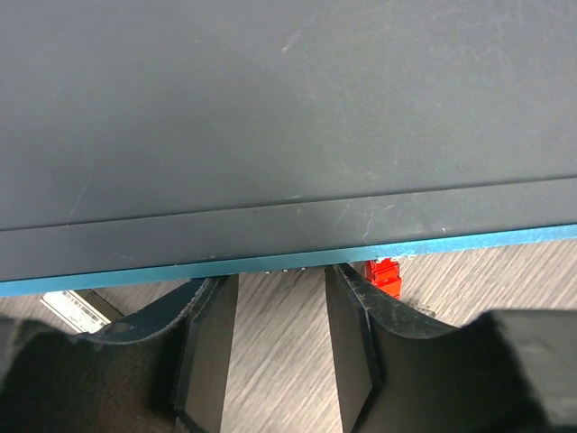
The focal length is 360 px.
What's the 3D distance the point at (331, 89) to the point at (151, 198)? -> Around 2.6 inches.
How far does the point at (381, 329) sit from the point at (25, 204)? -> Around 4.3 inches.
Give the depth of the point at (415, 248) relative to the camera. -> Around 4.4 inches.
How far off is the point at (386, 182) from whoever took this picture? -> Around 4.4 inches.
I'd like the distance from the camera to the point at (381, 329). -> Around 2.8 inches.
